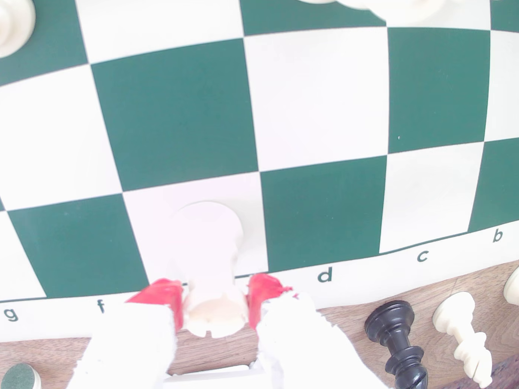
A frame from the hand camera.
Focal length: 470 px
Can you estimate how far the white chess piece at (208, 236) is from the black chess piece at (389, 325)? Roughly 8.0 cm in a straight line.
